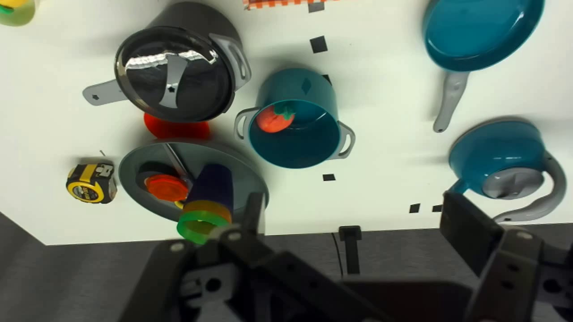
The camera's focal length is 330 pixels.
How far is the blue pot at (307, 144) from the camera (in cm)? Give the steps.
Actual span ≈ 13.7 cm
Edges: (259, 90), (342, 158)
Span in the image = √((342 − 259)² + (158 − 90)²) = 107 px
Distance = focal length × actual span ÷ span in the image = 330 × 13.7 ÷ 107 = 42.3 cm
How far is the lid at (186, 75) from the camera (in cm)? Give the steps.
Actual span ≈ 11.8 cm
Edges: (116, 71), (231, 78)
Span in the image = √((231 − 116)² + (78 − 71)²) = 115 px
Distance = focal length × actual span ÷ span in the image = 330 × 11.8 ÷ 115 = 33.9 cm
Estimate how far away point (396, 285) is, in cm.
9.4
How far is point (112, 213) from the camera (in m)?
0.684
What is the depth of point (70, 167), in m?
0.587
